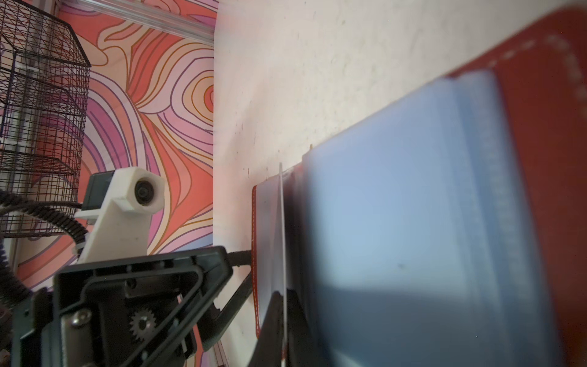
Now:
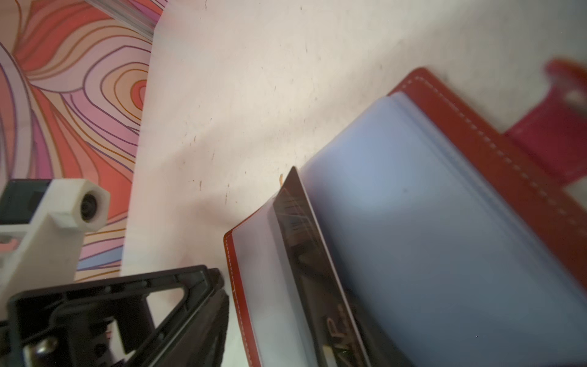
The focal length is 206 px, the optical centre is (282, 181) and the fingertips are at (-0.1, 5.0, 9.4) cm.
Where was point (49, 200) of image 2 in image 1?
[112, 187]
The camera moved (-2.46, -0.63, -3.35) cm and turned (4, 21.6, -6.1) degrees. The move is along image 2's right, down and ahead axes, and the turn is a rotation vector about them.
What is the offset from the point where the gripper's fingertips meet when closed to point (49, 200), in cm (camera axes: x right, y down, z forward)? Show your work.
In image 1: (112, 187)
Lens distortion: small
Corrected for the turn = (112, 187) rotated by (-4, -21.6, 6.1) degrees = (-93, 175)
Shift in x = -93 - 49 = -142 px
Pixels from centre = -93 - 282 = -375 px
Depth = (focal length * move right - pixels from centre * move ahead) / shift = (206 * (-2.46) - (-375) * (-3.35)) / (-142) = (-506.76 - 1256.25) / (-142) = -1763.01 / (-142) = 12.4 cm
Right of the camera ≈ -14.1 cm
Down from the camera ≈ 1.0 cm
Offset = (right, down, depth) - fingertips = (-14.1, 1.0, 12.4) - (-0.1, 5.0, 9.4) = (-14.0, -4.0, 3.0) cm
If I closed now, would that point be between the fingertips? no
